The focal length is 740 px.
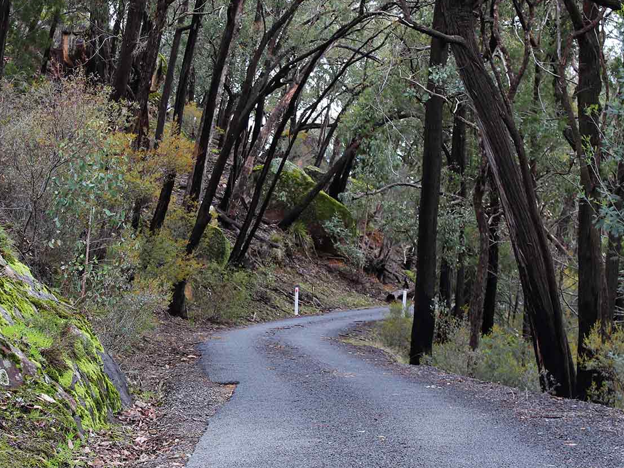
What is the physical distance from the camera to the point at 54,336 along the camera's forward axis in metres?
7.14

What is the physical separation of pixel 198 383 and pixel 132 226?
7.96 m

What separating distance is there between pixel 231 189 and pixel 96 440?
81.2 ft

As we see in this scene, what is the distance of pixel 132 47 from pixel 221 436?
10668mm

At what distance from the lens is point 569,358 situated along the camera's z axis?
38.3 ft

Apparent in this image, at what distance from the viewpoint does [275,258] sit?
110 ft

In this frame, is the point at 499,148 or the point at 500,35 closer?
the point at 499,148

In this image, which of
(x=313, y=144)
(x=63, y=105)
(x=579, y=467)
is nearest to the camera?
(x=579, y=467)

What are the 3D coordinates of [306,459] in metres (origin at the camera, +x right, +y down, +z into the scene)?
(-0.05, 1.78, 5.91)

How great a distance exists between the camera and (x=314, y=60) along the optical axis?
19.8m

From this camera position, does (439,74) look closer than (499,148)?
No

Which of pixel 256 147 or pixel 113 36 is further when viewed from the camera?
pixel 256 147

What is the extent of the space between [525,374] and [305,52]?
46.6ft

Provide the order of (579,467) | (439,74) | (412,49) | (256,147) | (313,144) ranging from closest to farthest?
(579,467) < (439,74) < (412,49) < (256,147) < (313,144)

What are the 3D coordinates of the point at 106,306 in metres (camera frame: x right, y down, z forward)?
(-3.13, 1.11, 11.13)

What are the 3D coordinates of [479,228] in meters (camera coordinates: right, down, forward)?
(4.01, -0.13, 18.15)

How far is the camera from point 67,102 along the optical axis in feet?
38.1

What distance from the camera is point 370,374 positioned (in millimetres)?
11496

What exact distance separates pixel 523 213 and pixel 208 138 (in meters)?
12.2

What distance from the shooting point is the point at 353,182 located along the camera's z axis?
2858cm

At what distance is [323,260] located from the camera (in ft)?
132

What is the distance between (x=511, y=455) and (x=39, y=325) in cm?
447

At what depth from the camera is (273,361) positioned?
13.1 m
